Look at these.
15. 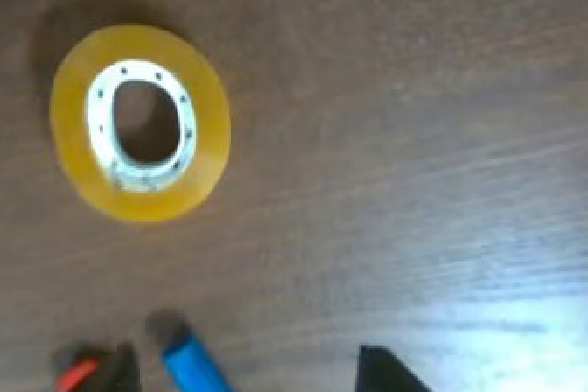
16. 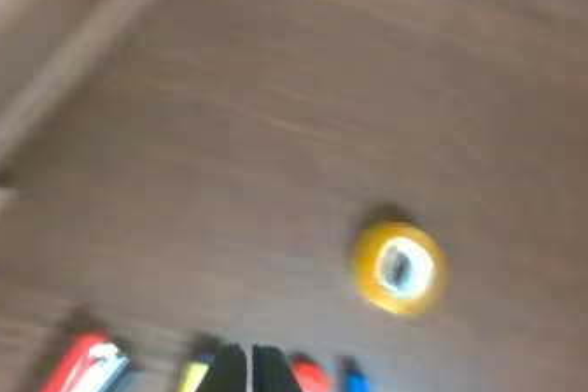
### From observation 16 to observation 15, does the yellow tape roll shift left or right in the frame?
left

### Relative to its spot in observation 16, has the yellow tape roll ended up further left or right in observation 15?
left

